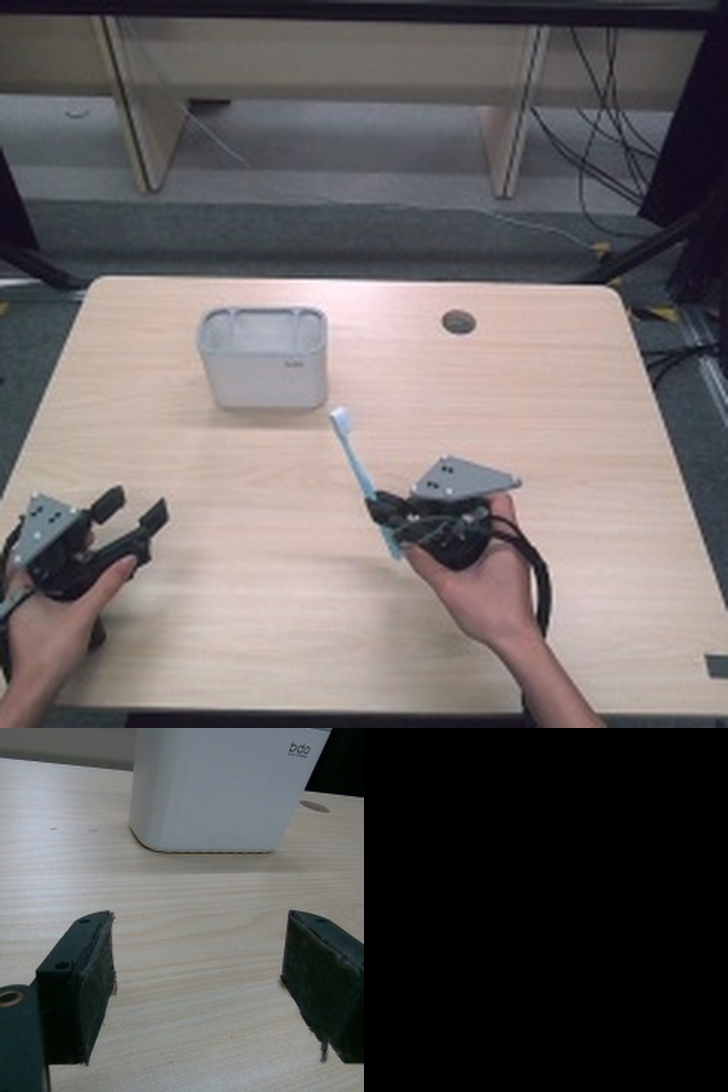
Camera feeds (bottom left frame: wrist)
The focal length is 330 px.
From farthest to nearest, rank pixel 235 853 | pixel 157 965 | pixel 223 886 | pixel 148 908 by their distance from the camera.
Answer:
pixel 235 853 → pixel 223 886 → pixel 148 908 → pixel 157 965

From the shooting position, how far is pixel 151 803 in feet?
0.83

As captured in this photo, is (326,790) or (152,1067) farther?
(326,790)

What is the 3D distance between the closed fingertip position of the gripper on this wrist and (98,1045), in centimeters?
6.5

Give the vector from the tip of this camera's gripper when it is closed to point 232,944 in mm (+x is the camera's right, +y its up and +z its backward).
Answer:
(24, -13, -88)

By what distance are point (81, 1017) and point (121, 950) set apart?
0.11 m

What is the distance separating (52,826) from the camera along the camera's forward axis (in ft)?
0.91

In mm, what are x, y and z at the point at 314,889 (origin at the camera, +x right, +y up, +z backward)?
(114, 18, -286)

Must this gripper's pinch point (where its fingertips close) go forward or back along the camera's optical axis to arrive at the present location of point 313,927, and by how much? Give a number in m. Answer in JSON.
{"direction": "back", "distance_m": 0.022}

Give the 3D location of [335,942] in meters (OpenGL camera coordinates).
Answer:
(0.038, -0.008, -0.083)

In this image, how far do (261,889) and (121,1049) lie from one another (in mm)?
174

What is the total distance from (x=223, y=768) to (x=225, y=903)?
0.329 feet

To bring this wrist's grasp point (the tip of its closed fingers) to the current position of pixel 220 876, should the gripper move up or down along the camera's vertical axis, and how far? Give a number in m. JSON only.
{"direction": "up", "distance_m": 0.035}

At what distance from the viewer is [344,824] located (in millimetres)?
472

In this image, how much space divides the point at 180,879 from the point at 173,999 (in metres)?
0.11

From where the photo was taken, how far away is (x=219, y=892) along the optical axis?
0.25 m

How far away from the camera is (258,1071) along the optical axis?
138 millimetres

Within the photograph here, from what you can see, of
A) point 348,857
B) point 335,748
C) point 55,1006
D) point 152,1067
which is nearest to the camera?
point 55,1006

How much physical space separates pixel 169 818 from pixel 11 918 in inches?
5.43

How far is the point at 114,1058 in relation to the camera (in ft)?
0.42

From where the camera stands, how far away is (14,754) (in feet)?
4.49

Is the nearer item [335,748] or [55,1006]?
[55,1006]

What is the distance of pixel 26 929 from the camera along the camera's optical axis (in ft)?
0.57

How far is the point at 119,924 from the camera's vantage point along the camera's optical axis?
0.635 ft

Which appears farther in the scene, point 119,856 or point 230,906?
point 119,856

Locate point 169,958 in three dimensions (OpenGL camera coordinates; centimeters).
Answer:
(-0.7, -2.6, -18.0)

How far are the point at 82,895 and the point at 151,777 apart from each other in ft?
0.35
